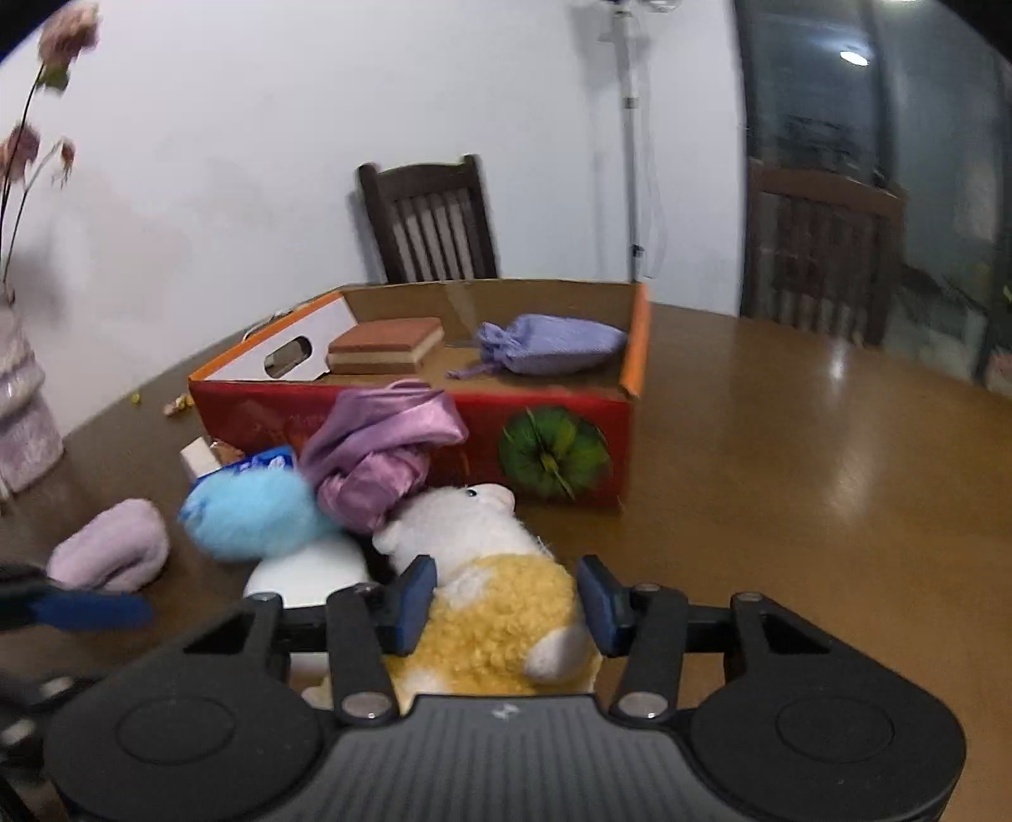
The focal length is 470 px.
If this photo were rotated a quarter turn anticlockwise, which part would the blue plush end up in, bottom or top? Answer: Bottom
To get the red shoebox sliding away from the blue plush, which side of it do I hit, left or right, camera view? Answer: Left
